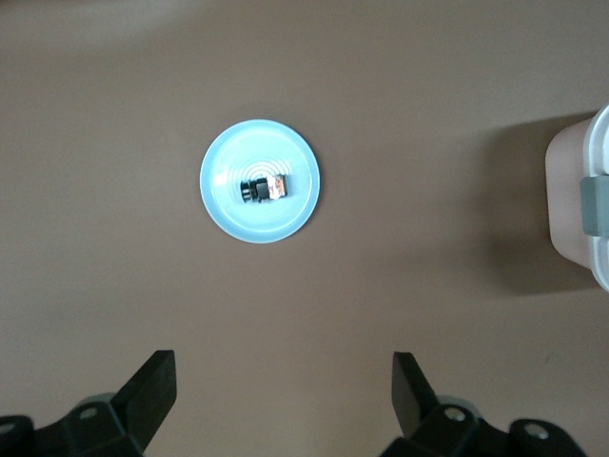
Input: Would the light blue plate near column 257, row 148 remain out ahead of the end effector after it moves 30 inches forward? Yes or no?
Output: no
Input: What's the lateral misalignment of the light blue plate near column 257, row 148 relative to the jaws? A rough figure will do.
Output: 7 centimeters to the left, roughly.
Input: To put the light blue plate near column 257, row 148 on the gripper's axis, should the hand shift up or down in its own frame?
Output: Move up.
